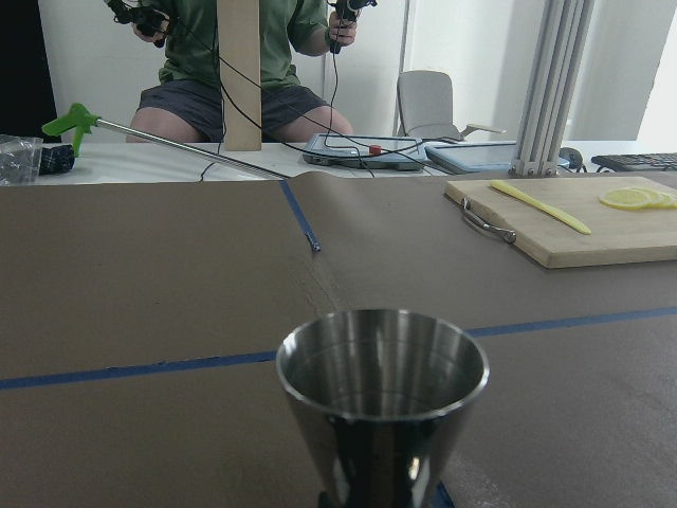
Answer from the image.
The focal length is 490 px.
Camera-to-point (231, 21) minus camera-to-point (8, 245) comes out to 65.8 centimeters.
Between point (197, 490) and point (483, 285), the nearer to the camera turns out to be point (197, 490).
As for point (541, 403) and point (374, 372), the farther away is point (541, 403).
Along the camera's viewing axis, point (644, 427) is 28.9 centimeters out.
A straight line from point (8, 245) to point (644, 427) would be 53.7 centimeters long.
